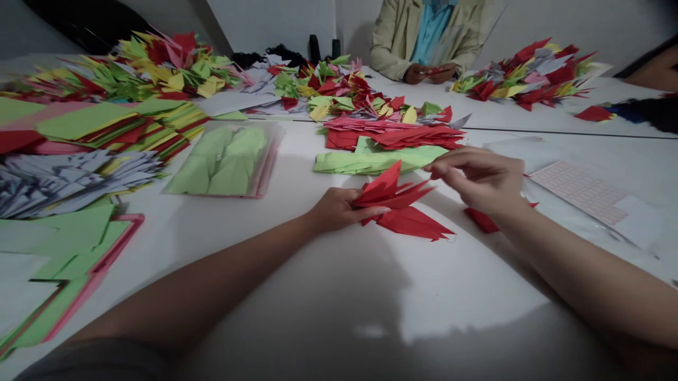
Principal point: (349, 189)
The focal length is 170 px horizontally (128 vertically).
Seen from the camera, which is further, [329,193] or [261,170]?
[261,170]

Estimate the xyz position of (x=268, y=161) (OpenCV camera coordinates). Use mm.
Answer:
(-159, -74, 327)

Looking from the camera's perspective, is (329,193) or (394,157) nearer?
(329,193)

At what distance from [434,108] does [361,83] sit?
22.3 cm

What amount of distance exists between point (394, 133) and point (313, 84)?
35.4 cm

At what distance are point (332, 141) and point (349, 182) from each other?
5.45 inches

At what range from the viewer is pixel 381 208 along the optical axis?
0.241 m

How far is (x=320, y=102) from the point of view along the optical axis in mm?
424

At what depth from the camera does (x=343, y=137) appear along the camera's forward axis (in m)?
0.373

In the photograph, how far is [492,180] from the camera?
6.77 inches

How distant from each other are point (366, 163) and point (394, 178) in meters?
0.102

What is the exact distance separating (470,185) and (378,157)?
0.189m

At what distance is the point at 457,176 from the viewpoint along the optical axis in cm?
17.3

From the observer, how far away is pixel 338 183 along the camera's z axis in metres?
0.329

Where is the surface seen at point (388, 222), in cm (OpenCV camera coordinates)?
(6.0, 6.6, 25.9)

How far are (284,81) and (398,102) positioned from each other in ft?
1.149

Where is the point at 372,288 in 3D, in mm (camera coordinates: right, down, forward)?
(31, 174, 222)

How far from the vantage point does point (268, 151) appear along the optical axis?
33.0cm

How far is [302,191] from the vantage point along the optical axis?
0.310 m

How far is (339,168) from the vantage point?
1.086ft
